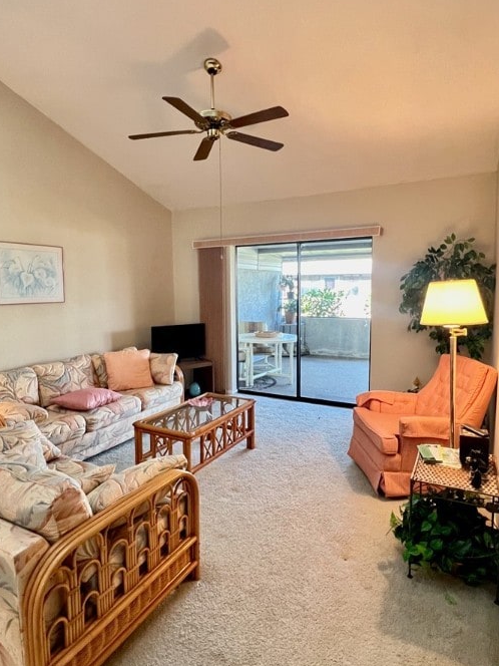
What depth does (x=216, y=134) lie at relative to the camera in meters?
2.79

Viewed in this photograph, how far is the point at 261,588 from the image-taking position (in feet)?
6.61

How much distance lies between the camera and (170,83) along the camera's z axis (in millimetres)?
3334

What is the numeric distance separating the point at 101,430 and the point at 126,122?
2991 millimetres

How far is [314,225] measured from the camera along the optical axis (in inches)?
188

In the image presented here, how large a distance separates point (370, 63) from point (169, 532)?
326cm

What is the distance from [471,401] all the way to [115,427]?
2.92 meters

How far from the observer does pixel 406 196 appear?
4.27 metres

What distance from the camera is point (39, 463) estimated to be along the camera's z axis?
2.06m

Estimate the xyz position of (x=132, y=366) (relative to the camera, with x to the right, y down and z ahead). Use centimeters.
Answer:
(-130, 37, 441)

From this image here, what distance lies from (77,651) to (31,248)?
3536mm

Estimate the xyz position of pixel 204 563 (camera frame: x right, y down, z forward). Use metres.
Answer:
(-0.24, 1.25, 2.20)

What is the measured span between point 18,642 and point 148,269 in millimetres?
4544

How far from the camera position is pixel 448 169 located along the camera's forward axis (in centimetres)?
395

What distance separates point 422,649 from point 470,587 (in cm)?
50

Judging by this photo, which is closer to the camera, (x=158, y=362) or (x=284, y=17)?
(x=284, y=17)

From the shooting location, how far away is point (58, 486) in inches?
55.5

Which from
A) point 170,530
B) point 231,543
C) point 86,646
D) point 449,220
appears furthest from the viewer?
point 449,220

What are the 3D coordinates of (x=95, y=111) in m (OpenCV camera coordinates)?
(-1.51, -2.17, 3.84)

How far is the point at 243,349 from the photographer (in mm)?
5713

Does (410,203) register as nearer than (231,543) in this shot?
No

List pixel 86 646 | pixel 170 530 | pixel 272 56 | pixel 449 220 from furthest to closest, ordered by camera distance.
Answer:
pixel 449 220 > pixel 272 56 > pixel 170 530 > pixel 86 646
